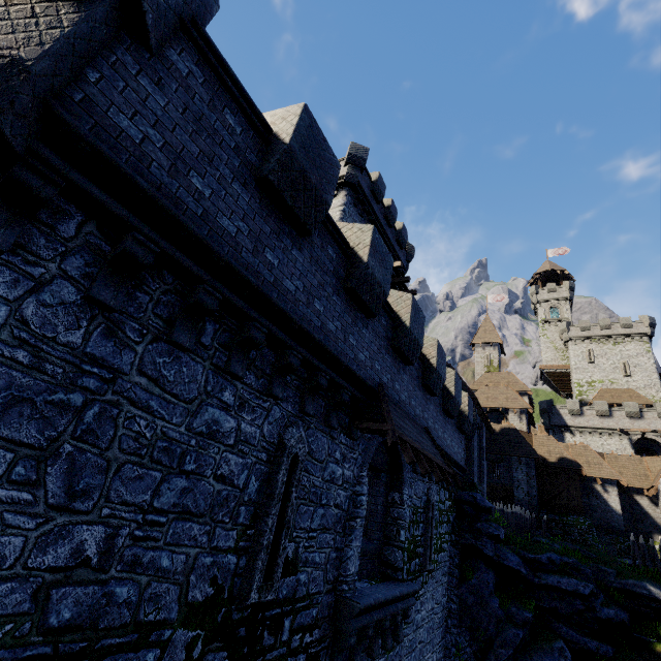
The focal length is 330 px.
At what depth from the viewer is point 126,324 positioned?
3791 mm

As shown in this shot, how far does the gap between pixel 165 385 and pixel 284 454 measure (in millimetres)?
2513

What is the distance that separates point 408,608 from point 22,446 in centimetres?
1034

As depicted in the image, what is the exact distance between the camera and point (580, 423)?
4406cm

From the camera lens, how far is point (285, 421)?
6.02 m

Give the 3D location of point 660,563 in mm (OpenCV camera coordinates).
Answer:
(21622, 15261, 21656)

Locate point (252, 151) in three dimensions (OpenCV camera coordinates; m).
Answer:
(-1.23, -2.84, 5.23)

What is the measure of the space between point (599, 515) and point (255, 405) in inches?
1450

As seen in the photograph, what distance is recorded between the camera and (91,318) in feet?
11.5

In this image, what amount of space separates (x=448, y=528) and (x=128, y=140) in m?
17.6

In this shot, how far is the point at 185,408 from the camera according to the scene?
4340 millimetres

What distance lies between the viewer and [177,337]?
13.6ft

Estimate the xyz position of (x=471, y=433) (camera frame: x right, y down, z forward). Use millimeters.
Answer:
(7625, 5558, 17875)

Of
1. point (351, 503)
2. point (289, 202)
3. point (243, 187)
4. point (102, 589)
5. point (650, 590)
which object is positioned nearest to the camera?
point (102, 589)

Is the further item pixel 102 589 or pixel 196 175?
pixel 196 175

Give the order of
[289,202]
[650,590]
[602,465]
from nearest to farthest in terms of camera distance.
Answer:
[289,202], [650,590], [602,465]

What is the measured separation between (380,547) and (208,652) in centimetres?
641

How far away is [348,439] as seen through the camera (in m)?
7.91

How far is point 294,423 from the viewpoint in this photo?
618 centimetres

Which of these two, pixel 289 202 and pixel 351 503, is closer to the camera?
pixel 289 202

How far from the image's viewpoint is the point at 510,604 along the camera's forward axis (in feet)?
55.2

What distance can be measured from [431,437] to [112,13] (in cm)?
1224

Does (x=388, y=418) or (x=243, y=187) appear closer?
(x=243, y=187)
